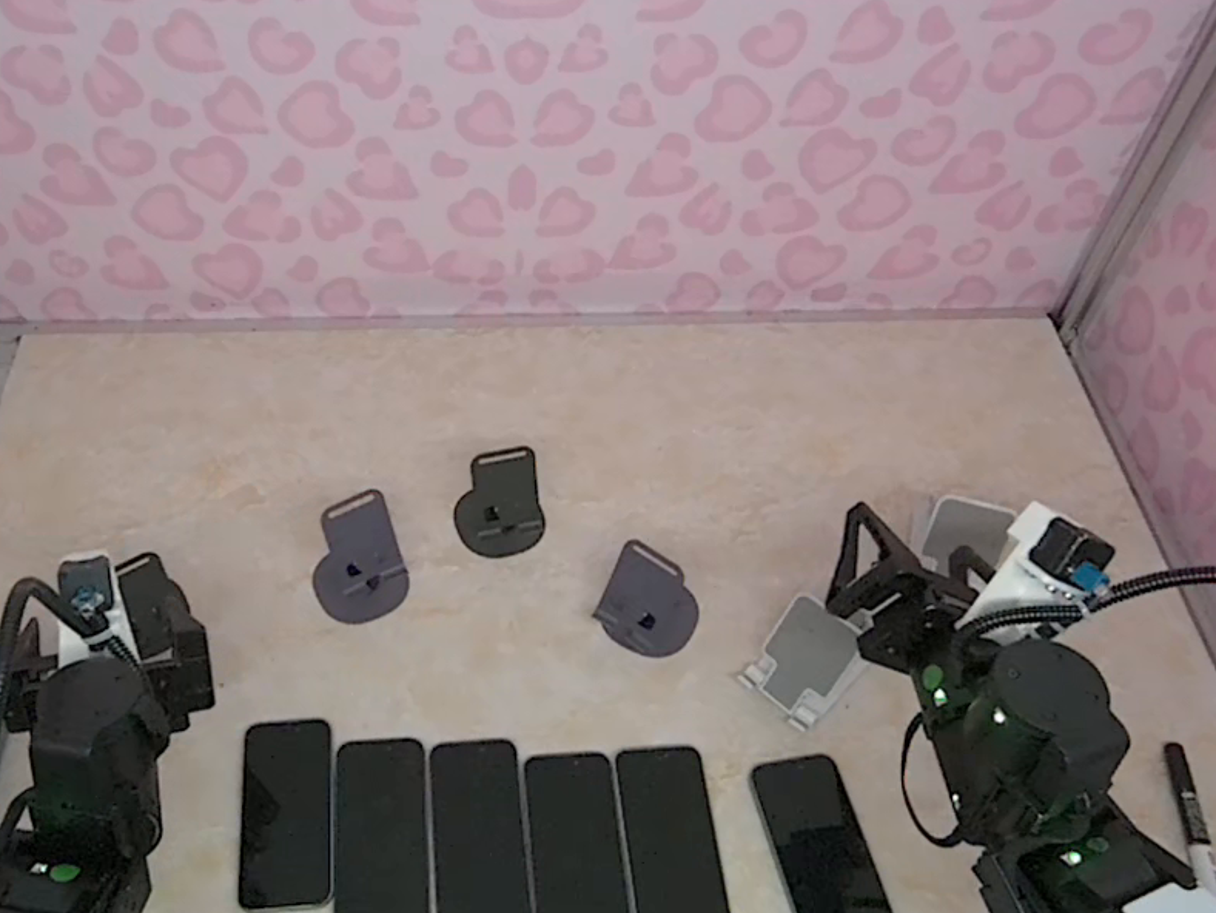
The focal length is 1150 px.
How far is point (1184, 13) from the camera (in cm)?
100.2
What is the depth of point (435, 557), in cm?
104.4
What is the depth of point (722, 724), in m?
0.943
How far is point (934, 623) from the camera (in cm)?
70.6
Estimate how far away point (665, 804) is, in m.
0.891
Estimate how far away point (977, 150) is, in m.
1.116
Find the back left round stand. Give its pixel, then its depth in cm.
(362, 576), 97.6 cm
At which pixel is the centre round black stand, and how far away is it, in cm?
(500, 514), 102.3 cm
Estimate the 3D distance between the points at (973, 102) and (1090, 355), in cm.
36.6
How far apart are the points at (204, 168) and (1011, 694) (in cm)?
83.8
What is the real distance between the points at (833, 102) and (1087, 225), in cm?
33.7
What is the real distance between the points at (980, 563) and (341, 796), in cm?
50.1
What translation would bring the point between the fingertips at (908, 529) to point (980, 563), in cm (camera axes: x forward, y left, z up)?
-0.4, -4.8, -2.3
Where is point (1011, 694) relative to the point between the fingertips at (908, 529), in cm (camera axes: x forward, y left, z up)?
-19.8, 2.3, -6.7
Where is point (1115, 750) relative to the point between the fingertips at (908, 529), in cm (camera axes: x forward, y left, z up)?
-21.7, -2.0, -9.1
